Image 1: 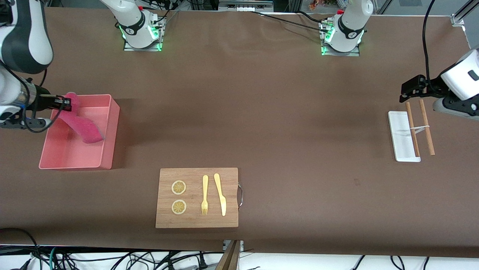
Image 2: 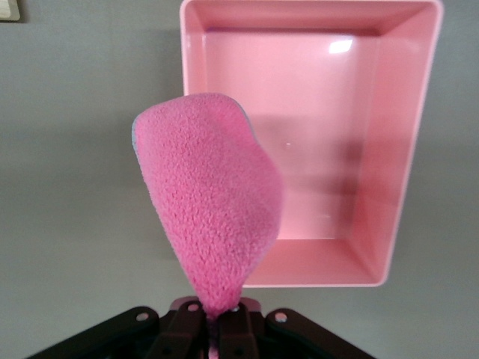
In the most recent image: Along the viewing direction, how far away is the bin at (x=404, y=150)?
Approx. 12.7 inches.
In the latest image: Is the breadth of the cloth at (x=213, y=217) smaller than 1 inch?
Nope.
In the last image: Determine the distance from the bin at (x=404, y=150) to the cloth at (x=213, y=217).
Approx. 11.0 inches.
